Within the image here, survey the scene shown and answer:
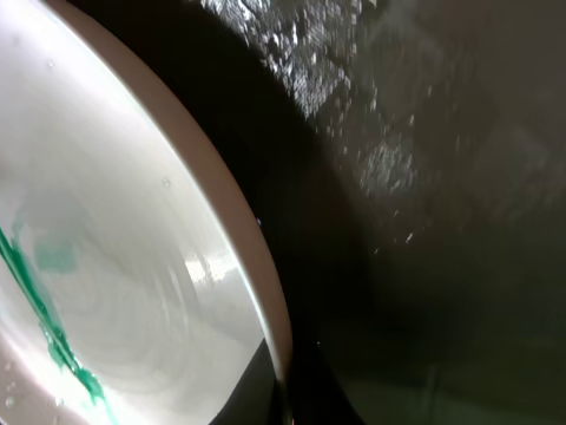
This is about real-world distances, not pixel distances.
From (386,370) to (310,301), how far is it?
0.075 ft

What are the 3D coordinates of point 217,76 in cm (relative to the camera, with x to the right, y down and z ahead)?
(-1.3, -2.6, 7.4)

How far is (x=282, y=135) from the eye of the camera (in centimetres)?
7.3

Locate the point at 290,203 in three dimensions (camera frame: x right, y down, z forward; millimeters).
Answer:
(2, -2, 78)

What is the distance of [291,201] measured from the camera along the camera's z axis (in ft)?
0.26

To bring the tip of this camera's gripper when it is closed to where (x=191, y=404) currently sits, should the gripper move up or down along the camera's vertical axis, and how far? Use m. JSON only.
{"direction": "down", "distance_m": 0.025}

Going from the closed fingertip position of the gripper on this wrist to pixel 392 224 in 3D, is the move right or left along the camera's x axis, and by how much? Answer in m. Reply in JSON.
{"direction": "right", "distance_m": 0.019}

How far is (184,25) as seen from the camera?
0.07 meters

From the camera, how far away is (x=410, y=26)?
0.194ft

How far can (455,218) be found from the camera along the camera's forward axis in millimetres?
64

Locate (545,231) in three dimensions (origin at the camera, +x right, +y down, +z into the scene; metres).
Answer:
(0.043, 0.003, 0.062)

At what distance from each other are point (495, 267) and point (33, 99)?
11.2cm

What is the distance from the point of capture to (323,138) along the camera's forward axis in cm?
6.9

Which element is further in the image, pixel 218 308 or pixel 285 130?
pixel 218 308

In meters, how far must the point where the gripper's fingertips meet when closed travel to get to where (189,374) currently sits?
0.04

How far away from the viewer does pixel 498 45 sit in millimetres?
55

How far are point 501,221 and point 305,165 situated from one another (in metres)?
0.04

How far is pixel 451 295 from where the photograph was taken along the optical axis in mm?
70

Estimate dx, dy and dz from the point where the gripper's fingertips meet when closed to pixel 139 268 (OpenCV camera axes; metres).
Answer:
(-0.041, -0.019, 0.010)

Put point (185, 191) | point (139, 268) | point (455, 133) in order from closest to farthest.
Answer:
point (455, 133)
point (185, 191)
point (139, 268)

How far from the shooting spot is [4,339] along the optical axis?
6.26 inches

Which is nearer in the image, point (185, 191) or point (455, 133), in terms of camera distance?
point (455, 133)

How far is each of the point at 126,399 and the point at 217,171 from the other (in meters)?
0.11

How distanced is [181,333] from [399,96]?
0.08 meters

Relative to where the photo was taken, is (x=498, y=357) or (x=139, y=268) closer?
(x=498, y=357)

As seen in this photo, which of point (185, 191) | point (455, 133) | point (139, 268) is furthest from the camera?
point (139, 268)

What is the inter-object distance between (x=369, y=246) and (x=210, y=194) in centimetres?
3.2
